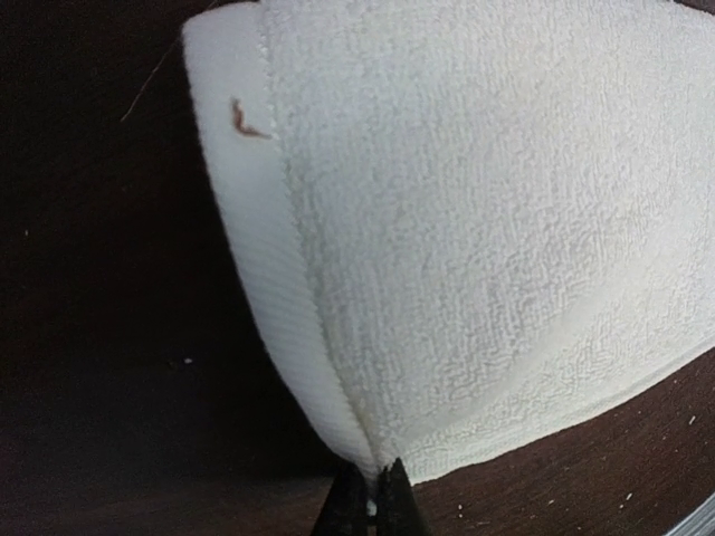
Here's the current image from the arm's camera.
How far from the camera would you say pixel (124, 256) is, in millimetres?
about 71 millimetres
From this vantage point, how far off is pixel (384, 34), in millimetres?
about 66 millimetres
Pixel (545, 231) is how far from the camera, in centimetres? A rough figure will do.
about 8 centimetres
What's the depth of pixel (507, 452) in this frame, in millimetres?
about 106 millimetres
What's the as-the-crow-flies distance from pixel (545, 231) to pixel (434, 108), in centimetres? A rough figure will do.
about 4 centimetres
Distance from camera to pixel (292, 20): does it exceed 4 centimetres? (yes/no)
yes
